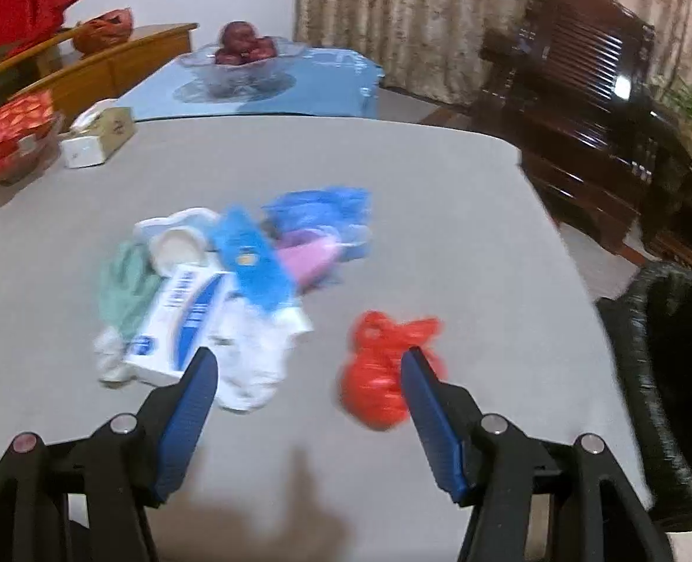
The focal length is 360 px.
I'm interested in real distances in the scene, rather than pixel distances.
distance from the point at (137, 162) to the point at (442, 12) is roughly 205.1 cm
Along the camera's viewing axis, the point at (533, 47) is 132.5 cm out.
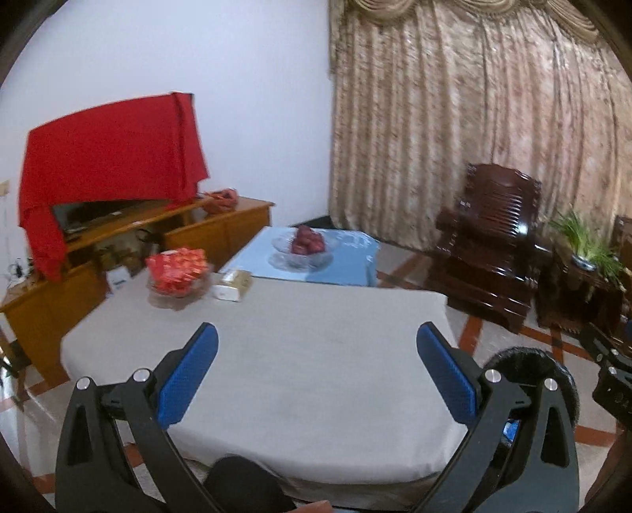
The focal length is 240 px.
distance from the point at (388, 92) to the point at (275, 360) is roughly 256.9 cm
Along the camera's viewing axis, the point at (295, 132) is 220.3 cm out.
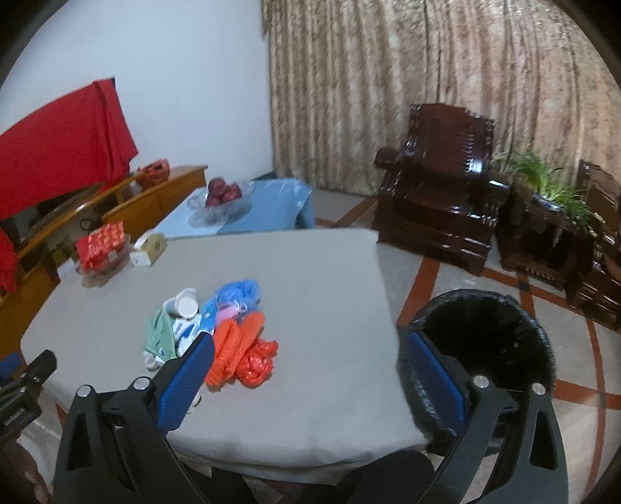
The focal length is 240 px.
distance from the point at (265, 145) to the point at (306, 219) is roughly 166.3 cm
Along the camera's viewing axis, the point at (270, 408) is 30.6 cm out.
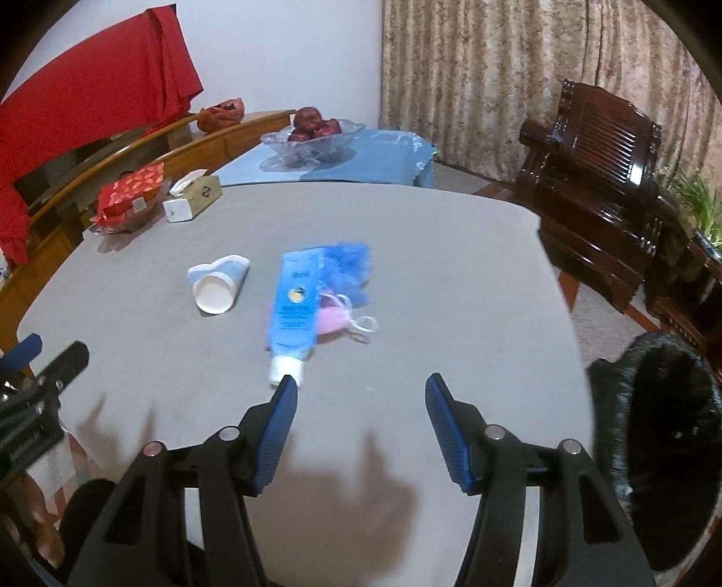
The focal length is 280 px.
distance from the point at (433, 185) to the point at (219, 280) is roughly 176.0 cm
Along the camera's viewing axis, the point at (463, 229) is 40.0 cm out.
